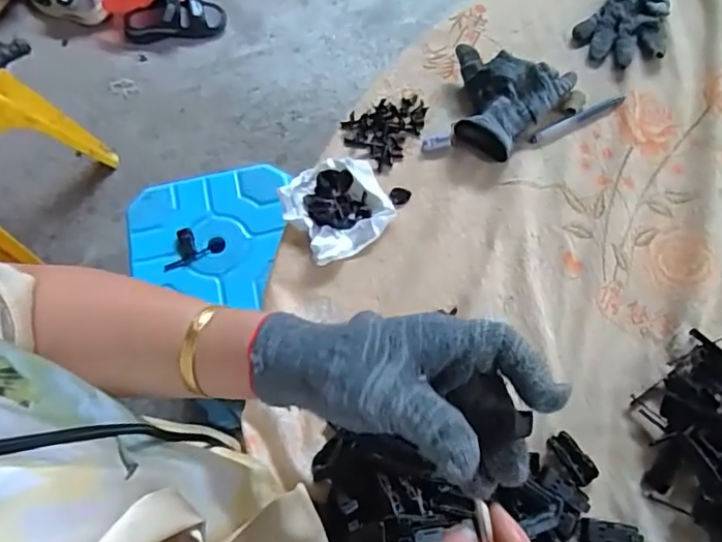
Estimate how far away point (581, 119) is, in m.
0.634
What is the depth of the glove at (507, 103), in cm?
61.7
